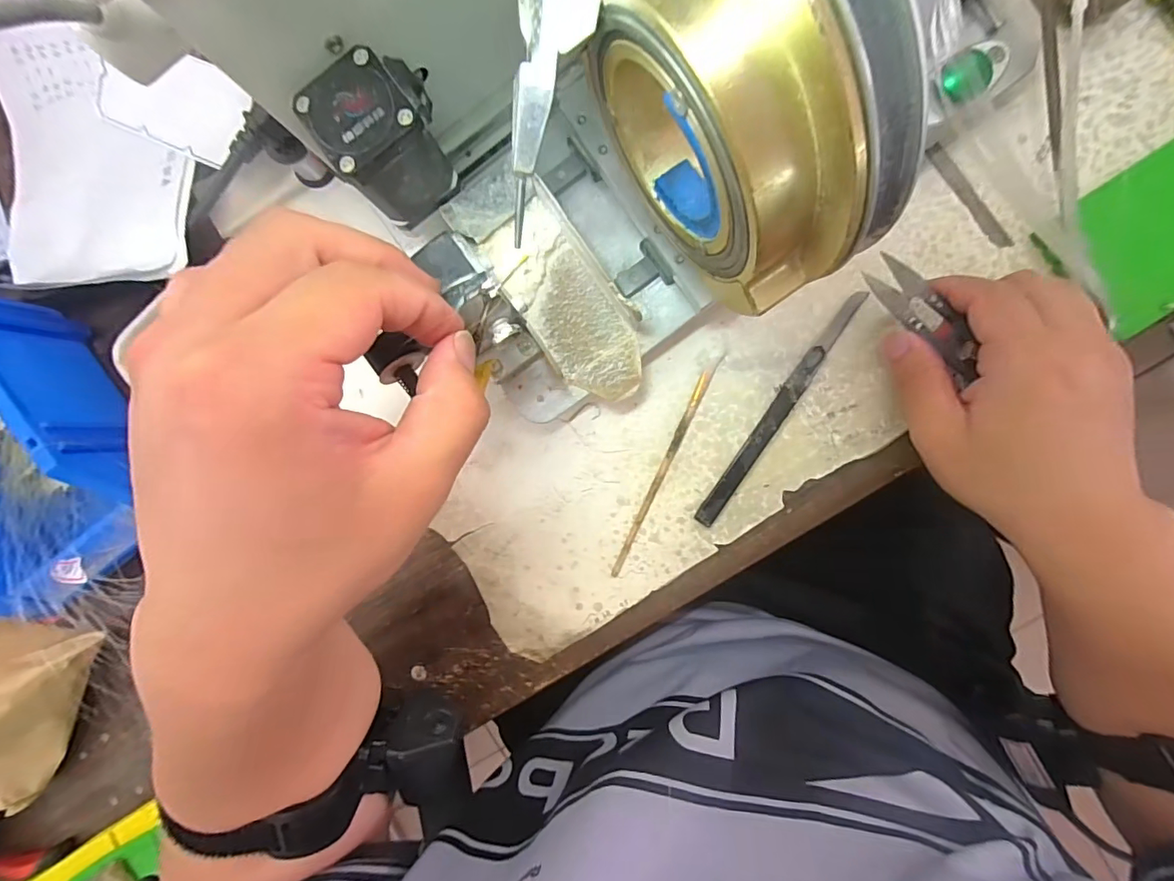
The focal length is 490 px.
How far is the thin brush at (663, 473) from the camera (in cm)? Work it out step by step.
Edge pixels: (717, 356), (611, 574)
Physical size parallel to the image plane ≈ 15.2 cm
Size in pixels = √((717 - 611)² + (574 - 356)²) = 242 px
Depth = focal length × physical size / size in pixels = 490 × 15.2 / 242 = 30.8 cm
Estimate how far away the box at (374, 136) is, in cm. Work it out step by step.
Edge pixels: (330, 63), (447, 200)
Physical size parallel to the image plane ≈ 8.4 cm
Size in pixels = √((447 - 330)² + (200 - 63)²) = 180 px
Depth = focal length × physical size / size in pixels = 490 × 8.4 / 180 = 22.9 cm
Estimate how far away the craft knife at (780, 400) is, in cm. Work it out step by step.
Edge pixels: (858, 291), (701, 523)
Physical size parallel to the image plane ≈ 17.0 cm
Size in pixels = √((858 - 701)² + (523 - 291)²) = 280 px
Depth = focal length × physical size / size in pixels = 490 × 17.0 / 280 = 29.8 cm
